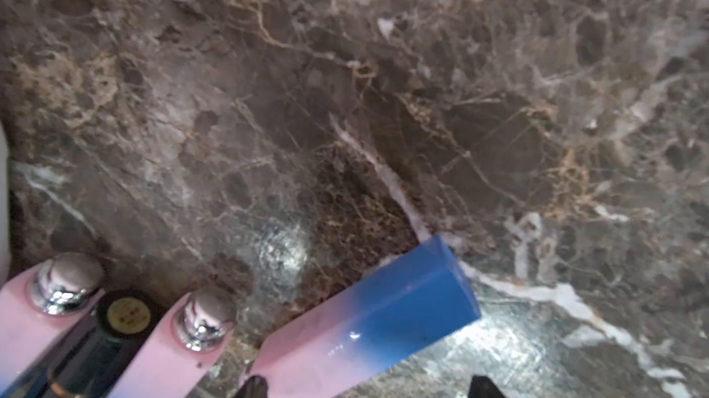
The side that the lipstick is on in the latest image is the left.
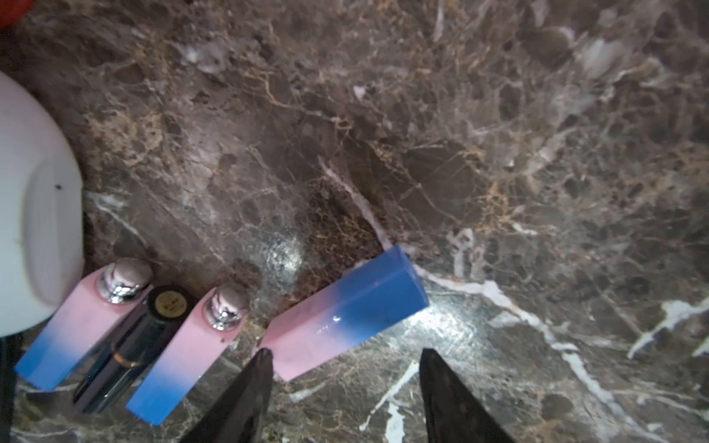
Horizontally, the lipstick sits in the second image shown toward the left.
